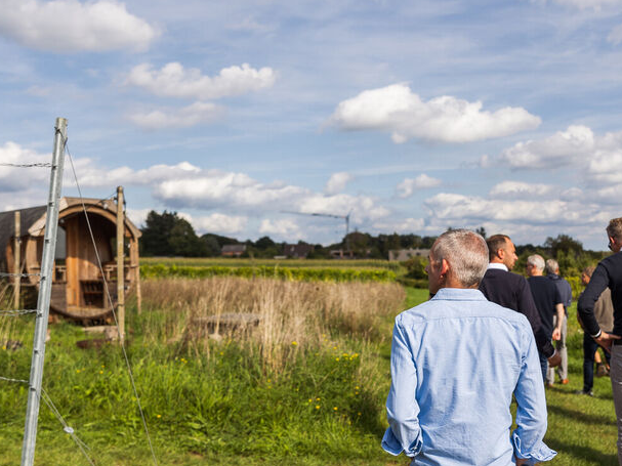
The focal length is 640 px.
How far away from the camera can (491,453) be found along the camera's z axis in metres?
2.27

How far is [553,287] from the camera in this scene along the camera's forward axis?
7444 mm

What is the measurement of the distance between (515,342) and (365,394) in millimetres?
5056

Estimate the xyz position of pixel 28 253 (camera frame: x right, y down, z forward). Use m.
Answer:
(-6.40, 0.48, 14.61)

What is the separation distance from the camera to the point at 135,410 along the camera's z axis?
6.72 metres

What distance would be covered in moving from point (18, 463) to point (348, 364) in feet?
12.5

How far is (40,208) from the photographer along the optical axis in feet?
50.6

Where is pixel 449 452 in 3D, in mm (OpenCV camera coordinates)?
(496, 787, 2269)

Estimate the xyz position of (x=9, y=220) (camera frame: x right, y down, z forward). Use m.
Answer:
(-7.36, -0.29, 15.81)

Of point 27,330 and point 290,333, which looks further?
point 27,330

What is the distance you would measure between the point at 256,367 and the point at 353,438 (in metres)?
1.66

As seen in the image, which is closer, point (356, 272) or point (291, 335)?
point (291, 335)

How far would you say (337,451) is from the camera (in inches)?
239

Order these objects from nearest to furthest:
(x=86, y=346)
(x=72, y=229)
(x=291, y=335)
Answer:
(x=291, y=335)
(x=86, y=346)
(x=72, y=229)

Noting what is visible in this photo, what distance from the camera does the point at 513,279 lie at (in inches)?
190

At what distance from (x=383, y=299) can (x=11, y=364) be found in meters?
15.6

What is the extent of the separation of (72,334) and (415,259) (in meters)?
37.3

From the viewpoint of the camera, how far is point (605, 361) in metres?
10.1

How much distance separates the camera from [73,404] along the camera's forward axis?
6.77m

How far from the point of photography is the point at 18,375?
756 cm

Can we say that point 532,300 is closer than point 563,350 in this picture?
Yes

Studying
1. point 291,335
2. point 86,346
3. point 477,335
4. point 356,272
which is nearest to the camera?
point 477,335

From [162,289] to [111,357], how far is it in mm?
10131
